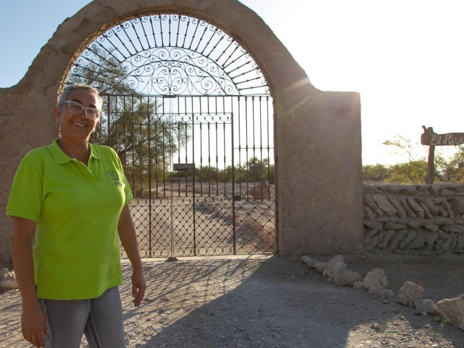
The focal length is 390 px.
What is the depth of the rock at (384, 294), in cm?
440.2
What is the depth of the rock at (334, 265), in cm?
530.1
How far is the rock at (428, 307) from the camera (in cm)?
389.5
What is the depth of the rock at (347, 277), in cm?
493.8
